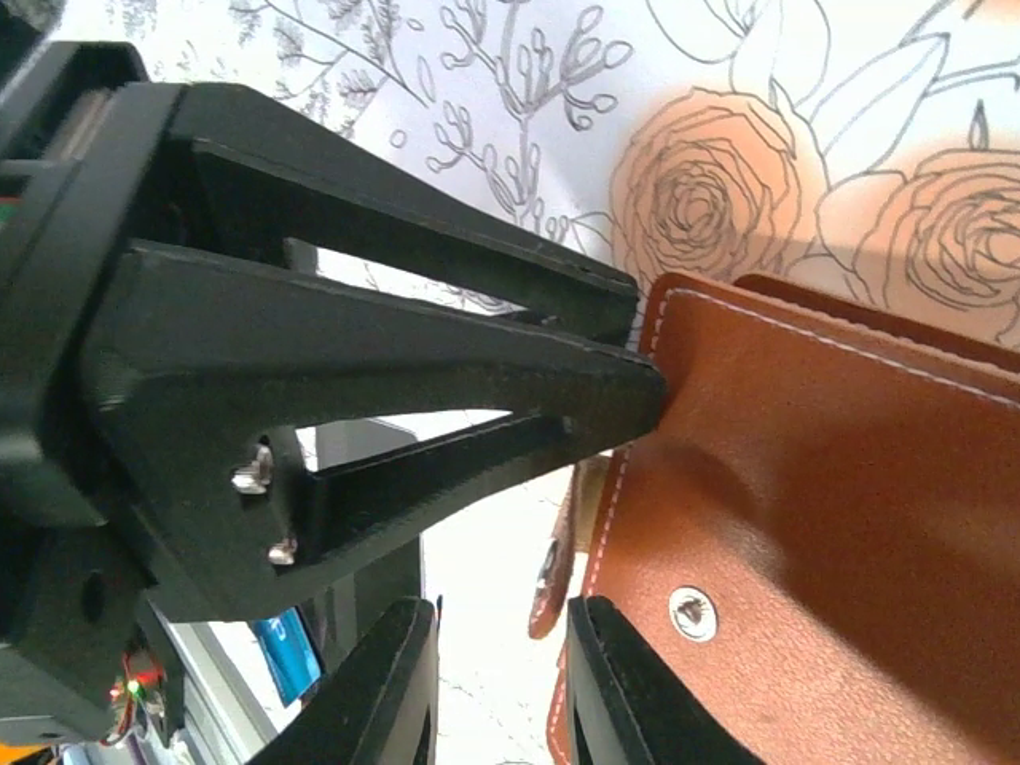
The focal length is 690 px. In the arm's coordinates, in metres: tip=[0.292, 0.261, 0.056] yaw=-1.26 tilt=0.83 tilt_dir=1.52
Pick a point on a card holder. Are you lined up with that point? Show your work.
Card holder: pixel (894, 485)
Going straight down, the gripper lands at: (651, 560)
Gap right in the image ≈ 0.036 m
Gap up in the image ≈ 0.022 m
Image right, in the arm's axes = (cos(yaw), sin(yaw)) = (cos(-1.26), sin(-1.26)) = (0.306, -0.952)
Image up, in the arm's axes = (-sin(yaw), cos(yaw)) = (0.952, 0.306)
Move = gap right × image right + gap up × image up = 0.036 × (0.306, -0.952) + 0.022 × (0.952, 0.306) = (0.032, -0.028) m
Target = tip + move = (0.292, 0.261) + (0.032, -0.028) = (0.324, 0.233) m
Length of the move = √(0.032² + (-0.028)²) = 0.043 m
Lined up (within 0.02 m)? 0.043 ≥ 0.02, so no
